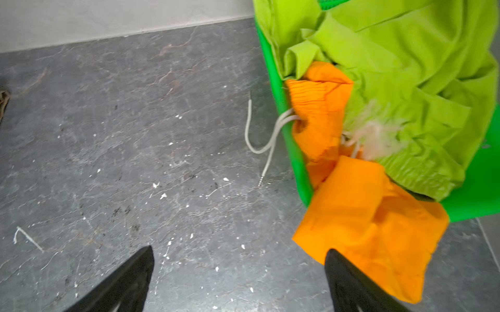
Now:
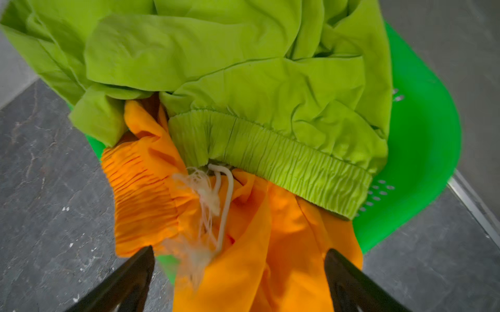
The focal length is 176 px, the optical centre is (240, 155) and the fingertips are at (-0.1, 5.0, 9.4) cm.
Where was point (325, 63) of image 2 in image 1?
[444, 101]
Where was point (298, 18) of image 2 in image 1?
[437, 67]
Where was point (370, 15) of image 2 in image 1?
[492, 83]
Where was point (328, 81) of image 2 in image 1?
[440, 114]
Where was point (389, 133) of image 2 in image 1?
[467, 168]
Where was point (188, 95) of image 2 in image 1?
[356, 76]
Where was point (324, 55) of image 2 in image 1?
[443, 97]
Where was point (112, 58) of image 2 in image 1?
[332, 33]
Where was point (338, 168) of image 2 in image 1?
[427, 172]
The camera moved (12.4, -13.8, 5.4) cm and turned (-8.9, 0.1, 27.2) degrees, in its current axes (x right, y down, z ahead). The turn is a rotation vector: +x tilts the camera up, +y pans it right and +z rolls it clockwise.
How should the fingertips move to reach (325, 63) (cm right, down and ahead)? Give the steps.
In image 1: (444, 101)
Lens distortion: small
With the camera's turn undone = (444, 101) rotated by (8.9, -0.1, -27.2) degrees = (407, -29)
Shift in y = -29 - 63 = -92 px
Pixels from centre = -29 - 155 = -184 px
Depth = (focal length * move down - pixels from centre * move ahead) / shift = (176 * (-13.8) - (-184) * 5.4) / (-92) = (-2428.8 - (-993.6)) / (-92) = -1435.2 / (-92) = 15.6 cm
Right of the camera ≈ 7.7 cm
Down from the camera ≈ -7.8 cm
From the fingertips = (right, down, depth) - fingertips = (7.7, -7.8, 15.6) - (-0.1, 5.0, 9.4) = (7.8, -12.8, 6.2) cm
If I closed now, would that point be between the fingertips? no
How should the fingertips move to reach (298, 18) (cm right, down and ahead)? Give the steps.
In image 1: (437, 67)
Lens distortion: small
With the camera's turn undone = (437, 67) rotated by (8.9, -0.1, -27.2) degrees = (387, -66)
Shift in x = 387 - 298 = 89 px
Pixels from centre = 387 - 240 = 147 px
Depth = (focal length * move right - pixels from centre * move ahead) / shift = (176 * 12.4 - 147 * 5.4) / 89 = (2182.4 - 793.8) / 89 = 1388.6 / 89 = 15.6 cm
Right of the camera ≈ 5.2 cm
Down from the camera ≈ -11.5 cm
From the fingertips = (right, down, depth) - fingertips = (5.2, -11.5, 15.6) - (-0.1, 5.0, 9.4) = (5.3, -16.5, 6.2) cm
If I closed now, would that point be between the fingertips? no
